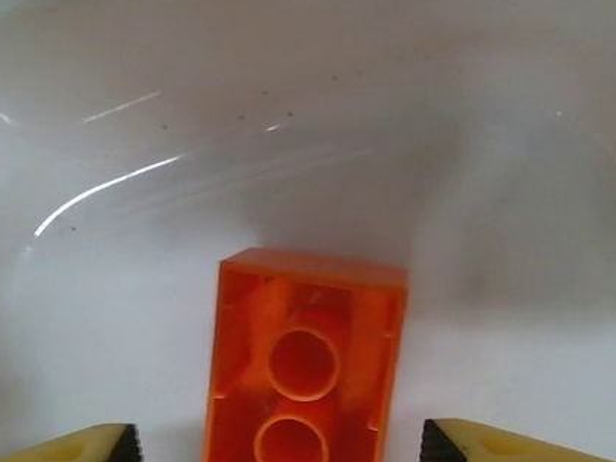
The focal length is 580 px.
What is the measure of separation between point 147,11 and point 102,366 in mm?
77

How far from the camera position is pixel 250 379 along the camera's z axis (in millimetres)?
106

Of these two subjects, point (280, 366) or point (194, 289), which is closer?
point (280, 366)

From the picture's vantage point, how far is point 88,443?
0.261ft

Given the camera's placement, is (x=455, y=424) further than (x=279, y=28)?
No

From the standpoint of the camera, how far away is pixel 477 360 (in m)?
0.115

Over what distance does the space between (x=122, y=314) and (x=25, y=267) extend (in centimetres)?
2.4

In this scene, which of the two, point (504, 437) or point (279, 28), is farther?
point (279, 28)

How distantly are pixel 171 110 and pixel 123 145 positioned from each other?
0.013m

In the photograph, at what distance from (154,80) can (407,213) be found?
0.190ft

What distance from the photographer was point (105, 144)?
120 millimetres

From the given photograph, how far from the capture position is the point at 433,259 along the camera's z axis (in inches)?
4.49

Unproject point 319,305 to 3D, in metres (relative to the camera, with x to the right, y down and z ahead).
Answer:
(0.002, 0.013, 0.101)

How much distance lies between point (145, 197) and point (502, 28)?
0.076 m

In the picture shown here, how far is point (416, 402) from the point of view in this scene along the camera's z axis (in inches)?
4.65

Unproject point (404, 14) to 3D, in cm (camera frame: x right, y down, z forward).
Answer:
(1.8, -4.1, 10.9)

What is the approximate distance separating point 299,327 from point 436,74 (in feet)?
0.169

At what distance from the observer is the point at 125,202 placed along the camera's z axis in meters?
0.121

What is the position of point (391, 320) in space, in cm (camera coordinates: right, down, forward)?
(1.4, 1.5, 9.6)

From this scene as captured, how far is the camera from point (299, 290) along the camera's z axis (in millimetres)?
101

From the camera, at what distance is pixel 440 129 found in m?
0.109
